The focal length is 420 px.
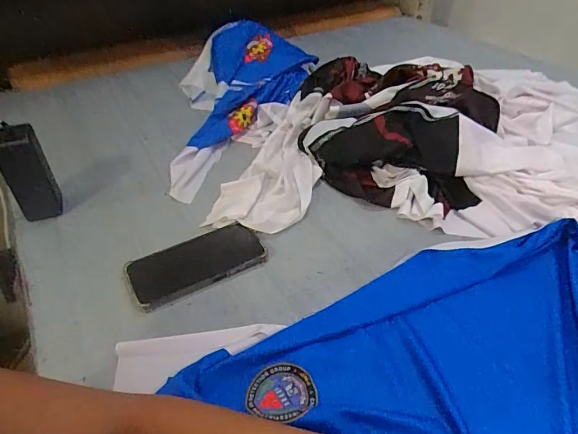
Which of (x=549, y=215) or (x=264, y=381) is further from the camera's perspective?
(x=549, y=215)

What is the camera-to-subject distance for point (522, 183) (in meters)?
0.625

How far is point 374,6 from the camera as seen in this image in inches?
56.51

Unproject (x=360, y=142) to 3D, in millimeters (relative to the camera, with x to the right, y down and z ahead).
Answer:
(116, -120, 674)

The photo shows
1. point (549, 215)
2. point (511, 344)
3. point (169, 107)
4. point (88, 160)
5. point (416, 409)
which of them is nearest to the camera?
point (416, 409)

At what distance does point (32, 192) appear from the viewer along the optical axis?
1.961ft

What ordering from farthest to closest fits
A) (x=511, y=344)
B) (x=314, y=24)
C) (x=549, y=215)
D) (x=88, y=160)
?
(x=314, y=24), (x=88, y=160), (x=549, y=215), (x=511, y=344)

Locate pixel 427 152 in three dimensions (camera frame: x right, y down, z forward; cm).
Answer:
(21.8, -10.1, 65.7)

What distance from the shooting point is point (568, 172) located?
2.087 ft

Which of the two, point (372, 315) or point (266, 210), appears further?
point (266, 210)

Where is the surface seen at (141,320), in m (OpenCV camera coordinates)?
(-0.171, 0.120, 0.483)

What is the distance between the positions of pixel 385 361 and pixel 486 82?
66.0cm

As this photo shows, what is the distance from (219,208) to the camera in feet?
2.060

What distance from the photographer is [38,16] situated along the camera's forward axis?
1025 mm

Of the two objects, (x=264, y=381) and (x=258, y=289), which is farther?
(x=258, y=289)

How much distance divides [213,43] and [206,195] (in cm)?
46.9

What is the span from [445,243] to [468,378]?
19.7 centimetres

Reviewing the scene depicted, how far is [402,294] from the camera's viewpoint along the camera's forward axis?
19.82 inches

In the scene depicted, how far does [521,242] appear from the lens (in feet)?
1.815

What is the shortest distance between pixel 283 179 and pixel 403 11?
3.514 ft

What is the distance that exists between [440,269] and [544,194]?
0.717 feet

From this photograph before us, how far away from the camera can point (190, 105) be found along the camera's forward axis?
0.946 metres

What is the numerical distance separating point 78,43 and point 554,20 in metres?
1.468
